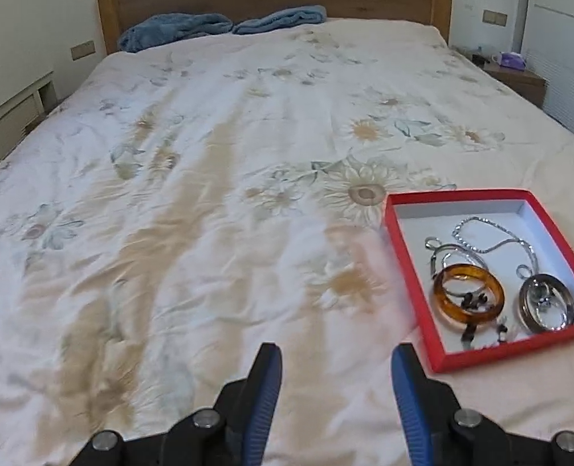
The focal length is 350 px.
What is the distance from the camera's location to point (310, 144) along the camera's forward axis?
57.0 cm

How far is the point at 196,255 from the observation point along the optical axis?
1.320 feet

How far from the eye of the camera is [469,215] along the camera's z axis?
402mm

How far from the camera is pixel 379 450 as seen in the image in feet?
0.72

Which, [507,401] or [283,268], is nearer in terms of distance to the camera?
[507,401]

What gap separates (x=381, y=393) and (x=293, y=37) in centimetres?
128.2

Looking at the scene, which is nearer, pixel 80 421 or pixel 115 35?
pixel 80 421

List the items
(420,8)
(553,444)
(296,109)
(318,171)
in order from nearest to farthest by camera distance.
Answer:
(553,444), (318,171), (296,109), (420,8)

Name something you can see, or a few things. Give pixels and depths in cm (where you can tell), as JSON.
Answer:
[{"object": "silver chain necklace", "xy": [485, 242]}, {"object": "dark bangle", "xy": [569, 302]}, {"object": "bed", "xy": [171, 231], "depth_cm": 42.5}, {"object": "red box", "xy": [402, 256], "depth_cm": 33.1}, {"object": "amber bangle", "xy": [496, 302]}]

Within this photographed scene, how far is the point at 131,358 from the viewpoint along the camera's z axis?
0.31 metres

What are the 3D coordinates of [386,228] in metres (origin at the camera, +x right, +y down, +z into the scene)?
(0.118, -0.006, 0.404)

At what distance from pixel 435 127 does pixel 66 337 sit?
26.18 inches

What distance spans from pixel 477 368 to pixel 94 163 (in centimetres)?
72.4

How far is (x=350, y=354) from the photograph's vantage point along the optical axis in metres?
0.29

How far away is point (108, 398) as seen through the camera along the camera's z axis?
27.2 centimetres

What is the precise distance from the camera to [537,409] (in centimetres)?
20.9

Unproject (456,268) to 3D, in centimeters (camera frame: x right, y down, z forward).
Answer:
(17.3, 3.5, 32.8)

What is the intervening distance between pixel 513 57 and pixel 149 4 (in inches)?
75.88
